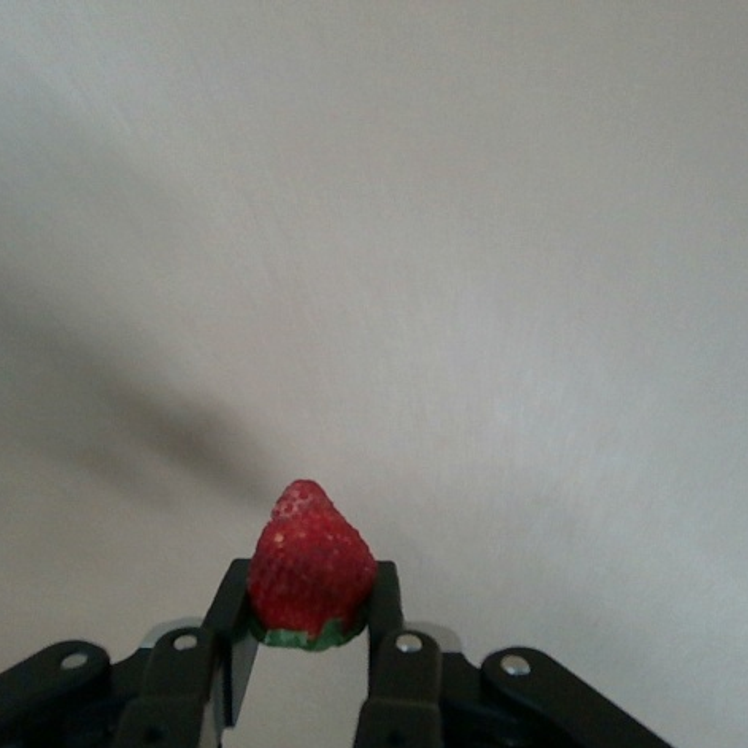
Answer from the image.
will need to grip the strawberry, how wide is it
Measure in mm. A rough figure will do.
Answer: 28
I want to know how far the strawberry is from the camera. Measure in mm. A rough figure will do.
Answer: 133
